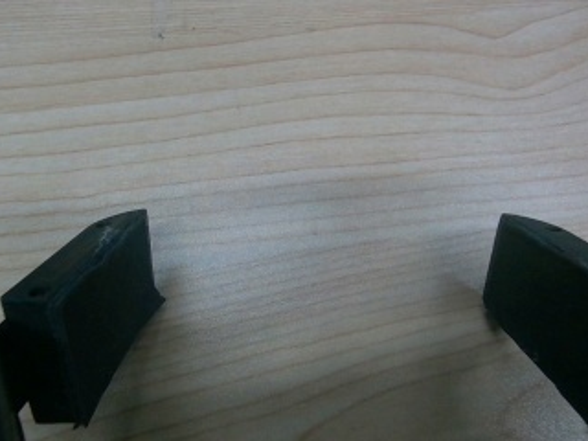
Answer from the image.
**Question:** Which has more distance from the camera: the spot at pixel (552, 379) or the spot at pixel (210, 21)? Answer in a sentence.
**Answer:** Of the two, the spot at pixel (210, 21) and the spot at pixel (552, 379), the farther is the spot at pixel (210, 21).

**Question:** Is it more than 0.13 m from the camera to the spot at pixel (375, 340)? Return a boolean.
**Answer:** False

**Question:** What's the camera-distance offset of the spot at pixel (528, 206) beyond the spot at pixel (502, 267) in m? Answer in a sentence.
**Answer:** Compared with the spot at pixel (502, 267), the spot at pixel (528, 206) is farther from the lens by 0.030 m.

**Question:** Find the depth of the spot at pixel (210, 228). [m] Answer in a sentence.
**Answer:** In camera coordinates, the spot at pixel (210, 228) has a depth of 0.110 m.

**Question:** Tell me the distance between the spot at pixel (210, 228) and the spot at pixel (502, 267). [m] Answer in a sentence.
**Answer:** The vector from the spot at pixel (210, 228) to the spot at pixel (502, 267) has a length of 0.072 m.

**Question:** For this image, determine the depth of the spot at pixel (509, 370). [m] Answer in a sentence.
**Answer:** The camera's distance to the spot at pixel (509, 370) comes out to 0.095 m.

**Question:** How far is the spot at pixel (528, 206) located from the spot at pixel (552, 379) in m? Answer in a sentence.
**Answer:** The spot at pixel (552, 379) lies at a distance from the spot at pixel (528, 206) of about 0.056 m.

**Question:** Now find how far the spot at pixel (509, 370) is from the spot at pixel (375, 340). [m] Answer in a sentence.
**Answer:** The spot at pixel (509, 370) lies at a distance from the spot at pixel (375, 340) of about 0.032 m.

